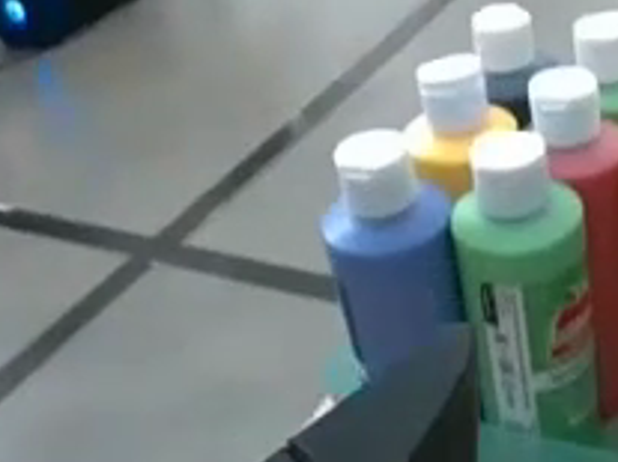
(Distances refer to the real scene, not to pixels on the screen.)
Kindly provide the distance between the spot at pixel x=126, y=126 and the spot at pixel x=303, y=236. Round it. Don't use digits. -> Eighty-three centimetres
Give me the range from the camera to the spot at pixel x=303, y=236. Round it. Don't use digits. -> Two hundred eleven centimetres
which of the spot at pixel x=49, y=183 and the spot at pixel x=183, y=362 does the camera see from farther away -> The spot at pixel x=49, y=183
